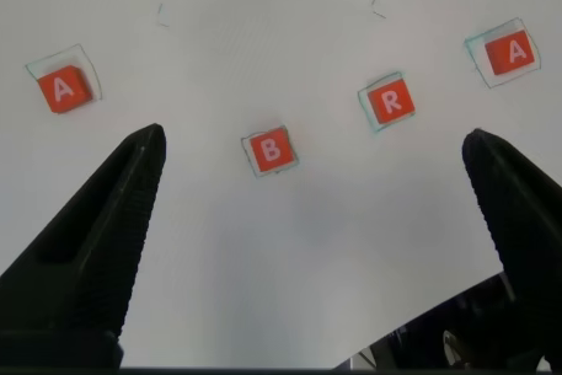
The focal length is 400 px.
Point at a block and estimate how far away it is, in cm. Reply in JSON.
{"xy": [68, 94], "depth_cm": 31.8}
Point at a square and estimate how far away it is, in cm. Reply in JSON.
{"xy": [513, 28], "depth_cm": 35.2}
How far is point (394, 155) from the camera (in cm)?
35.0
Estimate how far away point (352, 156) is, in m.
0.348
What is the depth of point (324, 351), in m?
0.353
